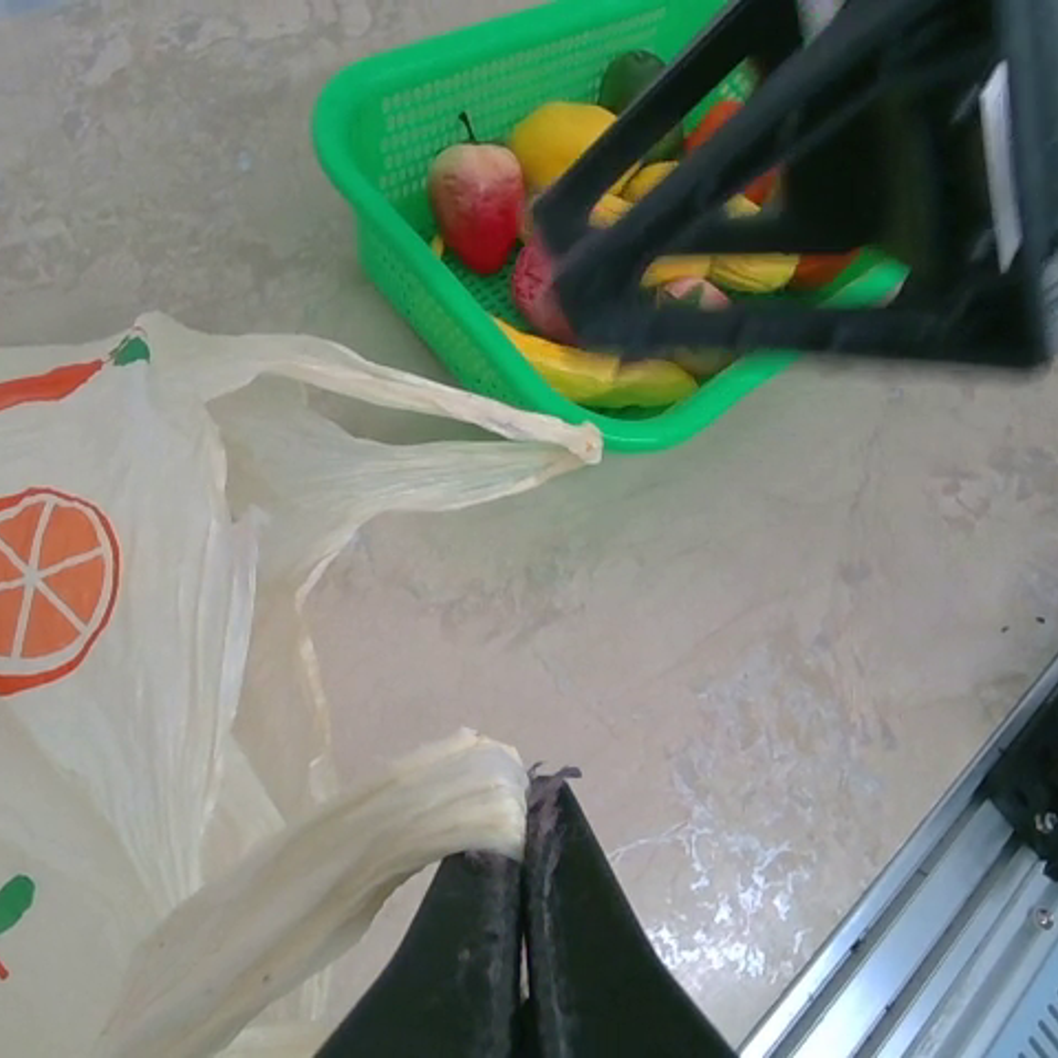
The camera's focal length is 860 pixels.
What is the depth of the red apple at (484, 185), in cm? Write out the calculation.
Real size ≈ 6.3 cm
Edges: (448, 245), (506, 151)
Apparent size = √((506 - 448)² + (245 - 151)²) = 110 px
Depth = focal length · real size / apparent size = 860 · 6.3 / 110 = 49.3 cm
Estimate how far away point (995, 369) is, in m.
0.141
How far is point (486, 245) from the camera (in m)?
0.509
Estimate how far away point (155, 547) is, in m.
0.222
